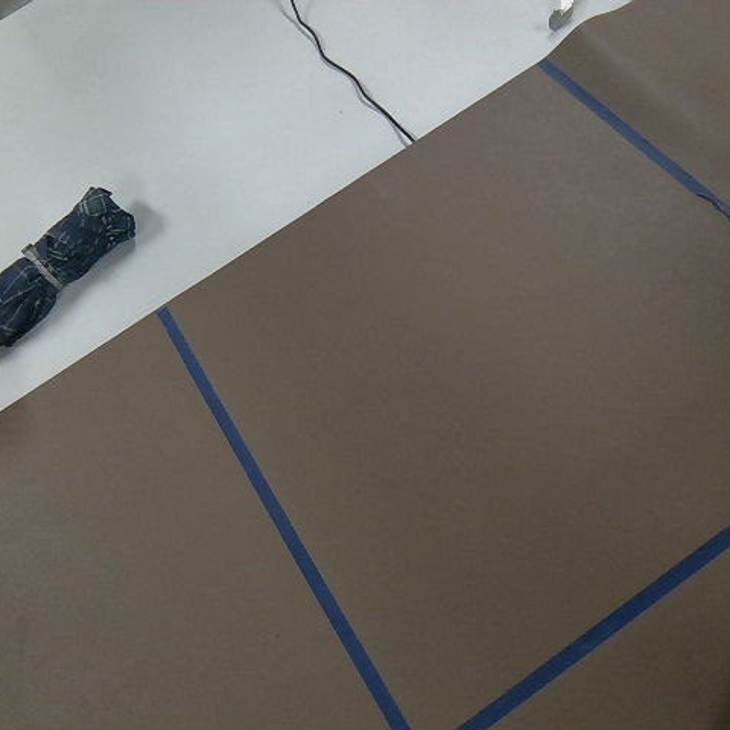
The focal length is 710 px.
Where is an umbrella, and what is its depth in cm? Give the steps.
Position in the image: (17, 300)
Opposite edges: (9, 266), (49, 310)
Size in pixels = √((49 − 9)² + (310 − 266)²) = 59 px
Physical size ≈ 5.9 cm
Distance = focal length × physical size ÷ size in pixels = 710 × 5.9 ÷ 59 = 71.0 cm
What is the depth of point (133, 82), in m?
0.888
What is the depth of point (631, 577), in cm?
44.1
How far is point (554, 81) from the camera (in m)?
0.623
